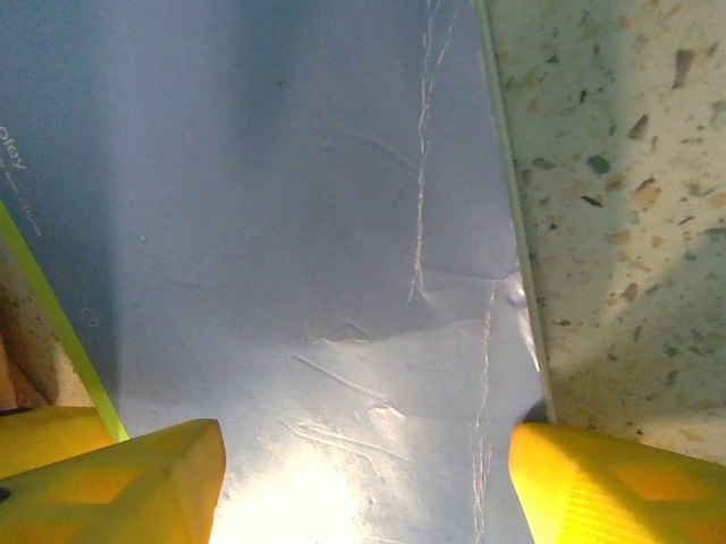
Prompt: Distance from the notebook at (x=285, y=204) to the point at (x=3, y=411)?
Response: That's roughly 151 mm.

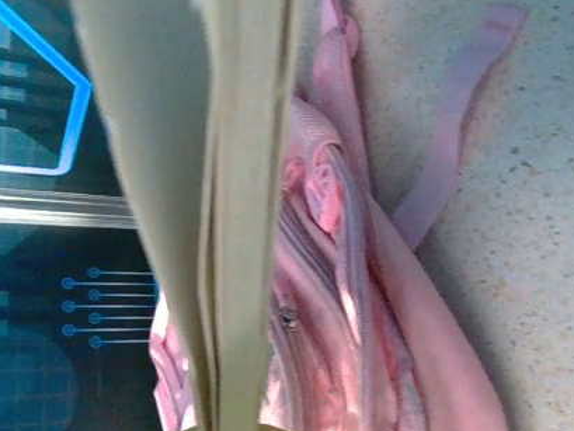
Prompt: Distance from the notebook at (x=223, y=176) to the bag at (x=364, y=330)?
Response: That's roughly 220 mm.

